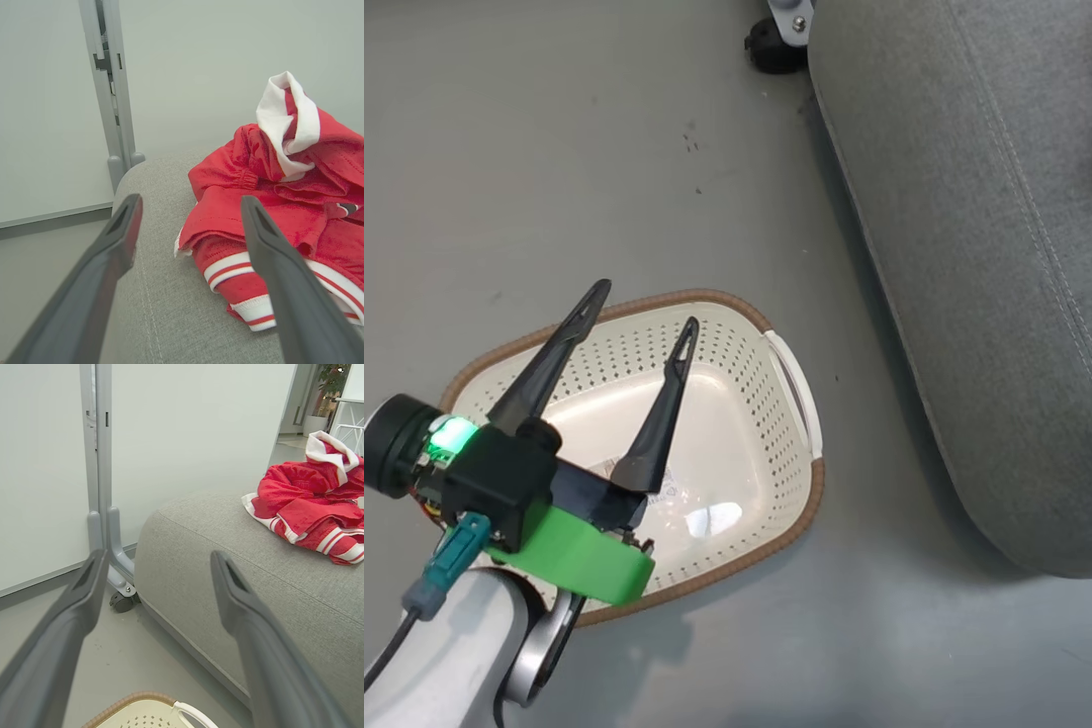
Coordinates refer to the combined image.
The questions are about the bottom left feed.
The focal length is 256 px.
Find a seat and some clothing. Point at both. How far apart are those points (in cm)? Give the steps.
Seat: at (313, 599), depth: about 34.5 cm
Clothing: at (319, 505), depth: about 37.7 cm
Difference in the image plane: about 13.6 cm
Depth difference = 37.7 - 34.5 = 3.2 cm
Straight-line distance = sqrt(difference in the image plane^2 + depth difference^2) = sqrt(13.6^2 + 3.2^2) = 14.0 cm
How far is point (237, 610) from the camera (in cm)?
7.9
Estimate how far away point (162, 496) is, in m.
0.914
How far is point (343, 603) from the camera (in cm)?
32.9
